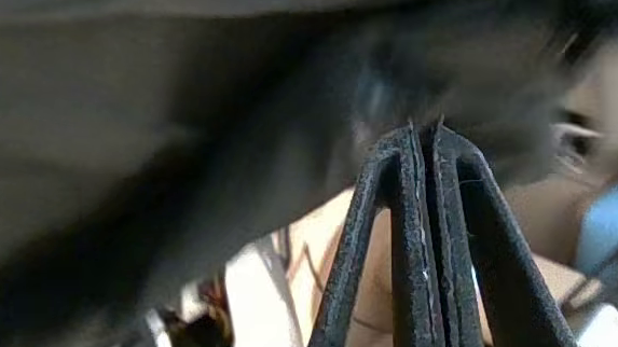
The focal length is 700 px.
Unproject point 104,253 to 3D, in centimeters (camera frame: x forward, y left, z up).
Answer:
(27.2, 7.7, -3.0)

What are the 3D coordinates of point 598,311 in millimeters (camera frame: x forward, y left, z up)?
(489, -207, -99)

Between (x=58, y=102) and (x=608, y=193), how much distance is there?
131.6 centimetres

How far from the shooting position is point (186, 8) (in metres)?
0.228

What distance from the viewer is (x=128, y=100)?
240mm

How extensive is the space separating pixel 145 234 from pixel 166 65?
6.9 centimetres

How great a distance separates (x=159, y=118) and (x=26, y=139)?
46 mm

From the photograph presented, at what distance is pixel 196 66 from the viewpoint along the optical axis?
0.252 meters

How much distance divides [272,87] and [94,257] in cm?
9.4

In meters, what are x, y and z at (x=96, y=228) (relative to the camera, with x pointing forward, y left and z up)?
(0.266, 0.078, -0.020)

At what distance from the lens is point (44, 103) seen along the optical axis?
0.220 meters

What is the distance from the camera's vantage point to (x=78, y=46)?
0.216 m

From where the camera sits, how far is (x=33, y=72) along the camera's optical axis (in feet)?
0.696

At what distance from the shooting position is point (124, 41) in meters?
0.225

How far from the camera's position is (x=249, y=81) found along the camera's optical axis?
27.4 cm

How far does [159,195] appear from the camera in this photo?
27.5 centimetres
